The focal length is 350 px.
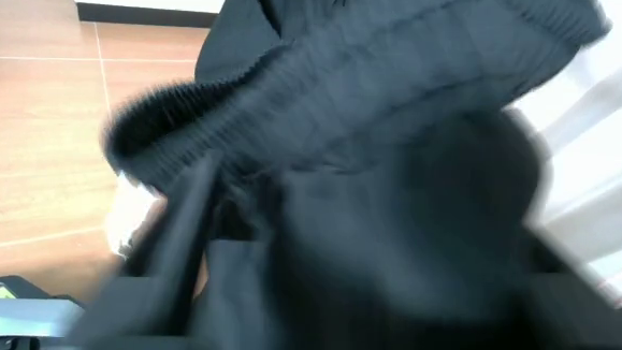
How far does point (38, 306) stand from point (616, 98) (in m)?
1.248

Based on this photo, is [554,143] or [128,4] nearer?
[554,143]

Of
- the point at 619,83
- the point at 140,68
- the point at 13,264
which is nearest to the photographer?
the point at 619,83

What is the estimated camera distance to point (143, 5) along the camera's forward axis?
1.552 metres

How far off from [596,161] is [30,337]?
1.224 m

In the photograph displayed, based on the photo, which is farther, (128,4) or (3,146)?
(128,4)

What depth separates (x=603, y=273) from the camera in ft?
2.312

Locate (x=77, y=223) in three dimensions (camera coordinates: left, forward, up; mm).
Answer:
(726, 1038, -152)

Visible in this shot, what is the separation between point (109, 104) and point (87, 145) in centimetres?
20.9

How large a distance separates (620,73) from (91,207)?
137.6 centimetres

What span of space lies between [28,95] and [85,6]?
0.512 meters

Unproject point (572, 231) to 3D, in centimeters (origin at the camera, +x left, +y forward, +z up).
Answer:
(-56.0, 73.4, -12.1)

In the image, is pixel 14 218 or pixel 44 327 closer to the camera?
pixel 44 327

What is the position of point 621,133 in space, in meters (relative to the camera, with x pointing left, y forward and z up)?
(-0.570, 0.633, 0.076)

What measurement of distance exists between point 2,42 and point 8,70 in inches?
5.67

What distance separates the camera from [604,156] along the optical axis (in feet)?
2.173

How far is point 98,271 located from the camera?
0.992m

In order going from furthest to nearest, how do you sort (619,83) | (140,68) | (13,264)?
(140,68) → (13,264) → (619,83)

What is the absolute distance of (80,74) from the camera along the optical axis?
1.319 metres

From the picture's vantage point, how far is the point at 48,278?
932mm

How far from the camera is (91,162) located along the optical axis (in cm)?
115.5

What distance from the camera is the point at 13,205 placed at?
98.8cm

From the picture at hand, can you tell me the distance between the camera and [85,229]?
103.8 centimetres
